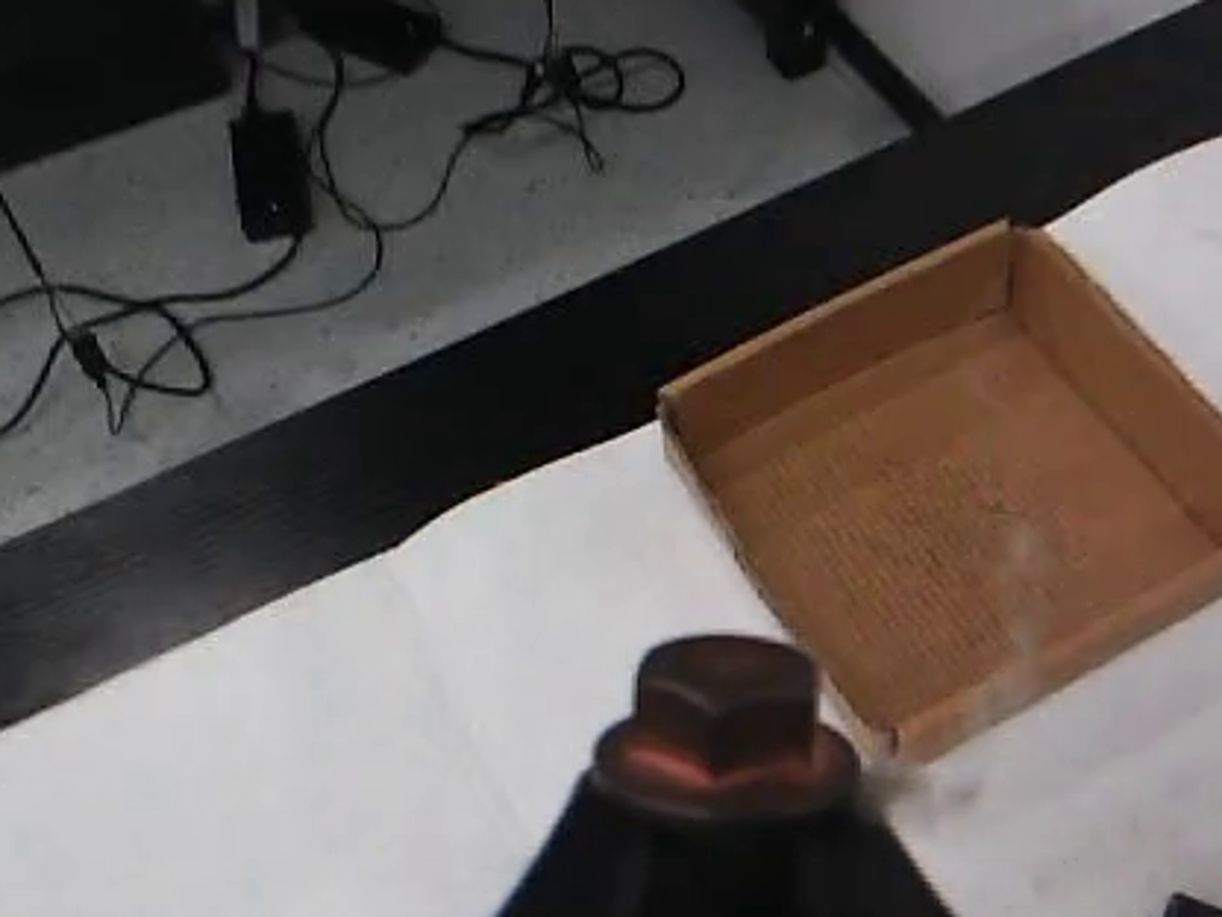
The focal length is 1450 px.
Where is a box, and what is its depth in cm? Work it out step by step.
Pixel: (1126, 398)
Edges: (763, 594), (1171, 361)
Apparent span = √((1171 - 763)² + (594 - 361)²) = 470 px
Real span ≈ 16.2 cm
Depth = focal length × real span / apparent span = 1450 × 16.2 / 470 = 50.0 cm
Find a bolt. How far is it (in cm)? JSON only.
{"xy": [724, 715], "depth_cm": 10.3}
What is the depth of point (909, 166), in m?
0.61
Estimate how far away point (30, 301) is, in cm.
151.6
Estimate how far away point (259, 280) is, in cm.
151.4
